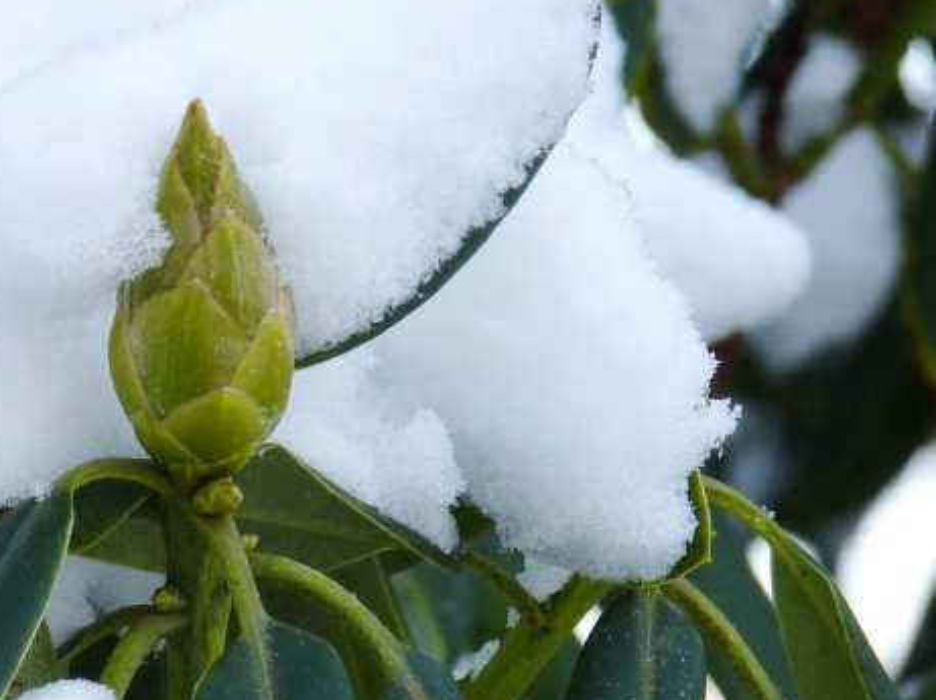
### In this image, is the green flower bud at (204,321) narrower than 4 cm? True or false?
True.

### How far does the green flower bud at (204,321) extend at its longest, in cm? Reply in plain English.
The longest side of the green flower bud at (204,321) is approximately 3.9 cm.

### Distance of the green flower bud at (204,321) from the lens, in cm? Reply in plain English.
The green flower bud at (204,321) sits 28.5 cm from the camera.

